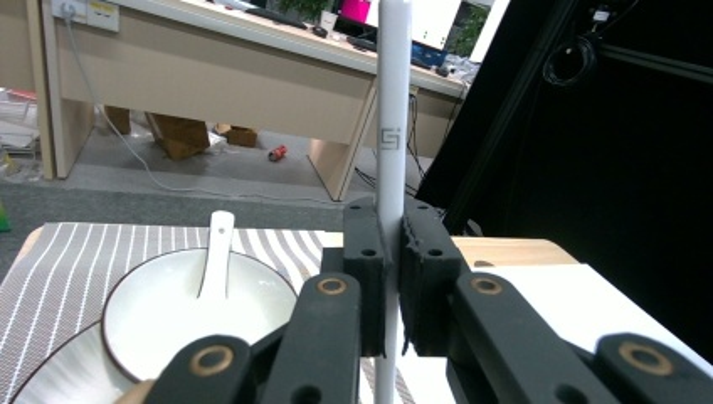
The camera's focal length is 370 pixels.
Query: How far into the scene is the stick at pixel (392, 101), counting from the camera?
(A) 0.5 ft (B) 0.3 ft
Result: B
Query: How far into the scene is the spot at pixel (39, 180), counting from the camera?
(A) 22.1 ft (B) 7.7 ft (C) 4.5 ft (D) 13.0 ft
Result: C
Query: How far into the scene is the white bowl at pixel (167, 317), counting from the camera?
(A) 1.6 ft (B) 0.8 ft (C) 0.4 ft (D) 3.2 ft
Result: B
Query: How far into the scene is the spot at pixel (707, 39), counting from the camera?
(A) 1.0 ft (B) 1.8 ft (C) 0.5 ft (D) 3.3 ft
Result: D
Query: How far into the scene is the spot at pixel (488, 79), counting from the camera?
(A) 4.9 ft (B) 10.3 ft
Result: A
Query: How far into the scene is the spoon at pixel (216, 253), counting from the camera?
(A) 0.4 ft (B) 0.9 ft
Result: B
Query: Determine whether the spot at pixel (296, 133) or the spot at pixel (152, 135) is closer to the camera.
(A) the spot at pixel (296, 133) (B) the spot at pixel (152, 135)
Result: A
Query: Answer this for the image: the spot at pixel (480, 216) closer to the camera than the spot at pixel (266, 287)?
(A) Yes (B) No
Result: B
